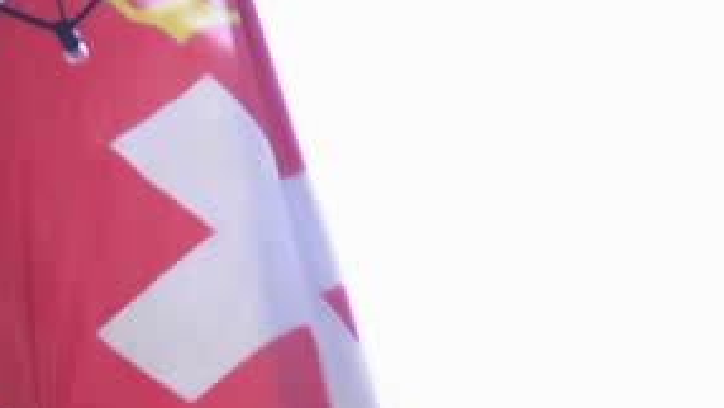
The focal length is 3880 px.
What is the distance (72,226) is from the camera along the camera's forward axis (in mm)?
16014

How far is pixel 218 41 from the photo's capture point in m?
16.9

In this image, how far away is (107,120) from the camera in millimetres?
16443

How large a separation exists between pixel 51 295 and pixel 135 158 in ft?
3.03

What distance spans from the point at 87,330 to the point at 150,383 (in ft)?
1.10

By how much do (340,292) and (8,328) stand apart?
176 centimetres

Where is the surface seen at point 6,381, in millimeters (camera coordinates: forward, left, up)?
(15417, 1416, -705)

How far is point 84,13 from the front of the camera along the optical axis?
52.8 feet

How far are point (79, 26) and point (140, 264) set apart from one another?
3.90 ft

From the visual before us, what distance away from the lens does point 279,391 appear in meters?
16.1

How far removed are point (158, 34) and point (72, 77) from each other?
0.50m

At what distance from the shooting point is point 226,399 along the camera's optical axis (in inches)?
626

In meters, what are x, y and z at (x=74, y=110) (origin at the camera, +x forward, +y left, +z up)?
(16.38, 1.21, 0.40)

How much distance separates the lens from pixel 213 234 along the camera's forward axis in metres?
16.4

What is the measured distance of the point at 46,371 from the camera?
15.5 metres

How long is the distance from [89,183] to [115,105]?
44 cm

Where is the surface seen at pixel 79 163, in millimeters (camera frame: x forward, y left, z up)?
(16251, 1183, 170)

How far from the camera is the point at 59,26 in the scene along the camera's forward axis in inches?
633
